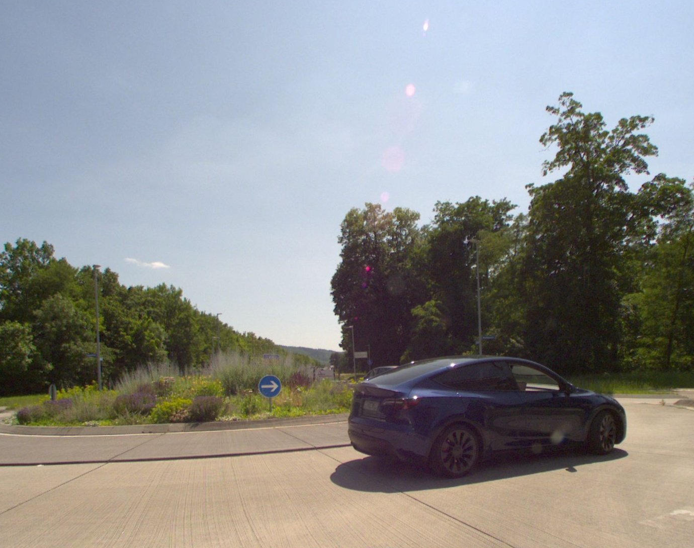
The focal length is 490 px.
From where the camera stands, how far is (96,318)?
183ft

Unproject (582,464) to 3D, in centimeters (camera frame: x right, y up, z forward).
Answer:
(336, -268, 663)

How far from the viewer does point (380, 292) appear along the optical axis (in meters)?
62.2

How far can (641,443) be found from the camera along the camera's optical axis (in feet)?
27.7

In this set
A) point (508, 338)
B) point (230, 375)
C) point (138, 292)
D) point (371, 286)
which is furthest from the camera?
point (138, 292)

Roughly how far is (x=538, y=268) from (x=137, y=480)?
34.2 meters

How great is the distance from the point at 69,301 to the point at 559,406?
51.4 metres

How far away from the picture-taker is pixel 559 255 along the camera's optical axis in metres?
35.9

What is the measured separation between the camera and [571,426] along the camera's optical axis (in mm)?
7036

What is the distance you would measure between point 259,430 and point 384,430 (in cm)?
527

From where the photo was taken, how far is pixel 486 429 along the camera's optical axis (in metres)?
6.44

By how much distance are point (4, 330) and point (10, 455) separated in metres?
39.3

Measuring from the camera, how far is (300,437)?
30.3ft

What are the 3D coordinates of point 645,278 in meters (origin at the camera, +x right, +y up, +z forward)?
(22.35, -0.50, 37.36)

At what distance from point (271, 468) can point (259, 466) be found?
307 millimetres

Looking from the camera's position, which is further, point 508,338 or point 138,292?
point 138,292

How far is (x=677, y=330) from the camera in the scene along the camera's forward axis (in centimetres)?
3297

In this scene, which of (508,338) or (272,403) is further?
(508,338)

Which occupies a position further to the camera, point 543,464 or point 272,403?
point 272,403

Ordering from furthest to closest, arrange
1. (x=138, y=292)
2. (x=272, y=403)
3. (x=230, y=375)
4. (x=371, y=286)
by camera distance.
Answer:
(x=138, y=292)
(x=371, y=286)
(x=230, y=375)
(x=272, y=403)

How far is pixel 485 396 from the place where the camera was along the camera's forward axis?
6.59 meters

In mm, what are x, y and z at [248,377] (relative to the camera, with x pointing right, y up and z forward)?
(-3304, -3417, 15892)

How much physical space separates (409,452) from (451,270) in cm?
5544
